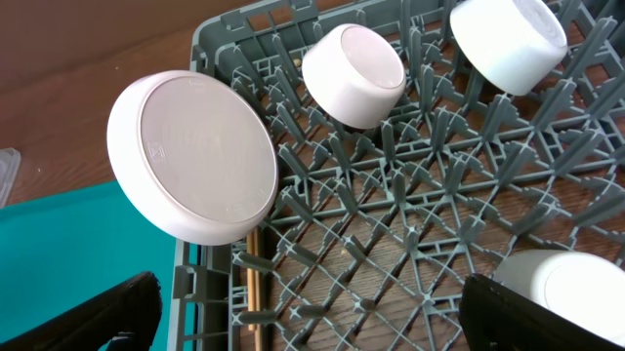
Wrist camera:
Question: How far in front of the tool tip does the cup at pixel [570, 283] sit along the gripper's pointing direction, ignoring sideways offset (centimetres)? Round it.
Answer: about 8 cm

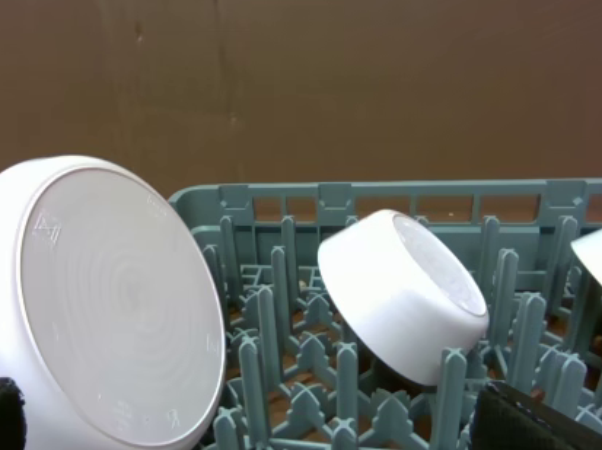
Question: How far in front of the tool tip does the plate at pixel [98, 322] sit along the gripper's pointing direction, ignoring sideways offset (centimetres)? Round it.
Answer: about 12 cm

